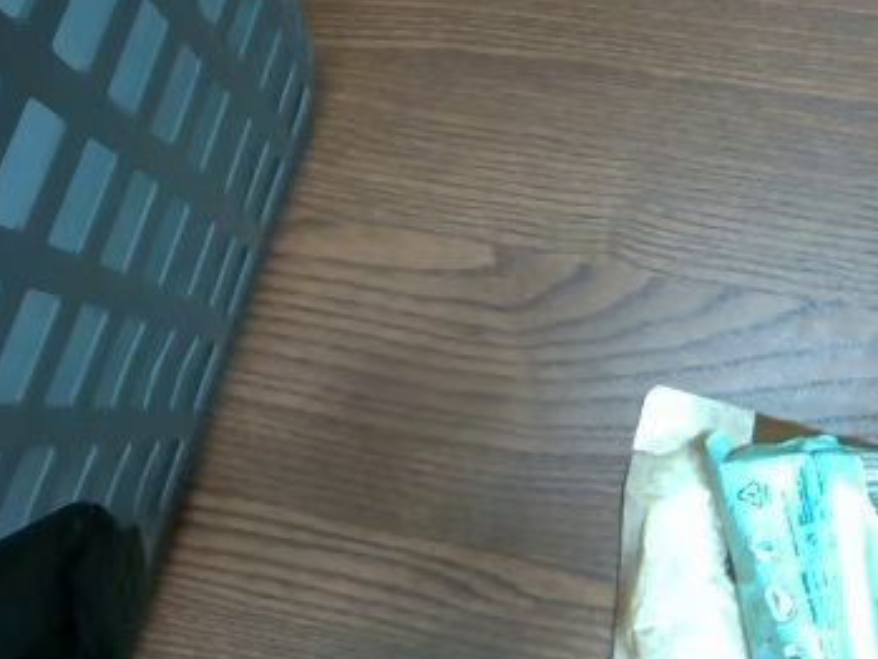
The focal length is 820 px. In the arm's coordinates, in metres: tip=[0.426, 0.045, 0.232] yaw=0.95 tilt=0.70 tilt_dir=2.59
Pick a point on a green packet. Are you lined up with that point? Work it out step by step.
Green packet: pixel (826, 501)
Spot straight below the gripper: (551, 495)
Error right in the picture: about 0.097 m
Error up in the picture: about -0.001 m
Picture right, in the arm's axes = (cos(yaw), sin(yaw)) = (cos(0.95), sin(0.95)) = (0.582, 0.813)
Picture up, in the arm's axes = (-sin(yaw), cos(yaw)) = (-0.813, 0.582)
Move = error right * picture right + error up * picture up = 0.097 * (0.582, 0.813) + (-0.001) * (-0.813, 0.582) = (0.057, 0.078) m
Target = tip + move = (0.426, 0.045) + (0.057, 0.078) = (0.483, 0.123) m
Length of the move = sqrt(0.057^2 + 0.078^2) = 0.097 m
Lined up (within 0.02 m)? 0.097 >= 0.02, so no
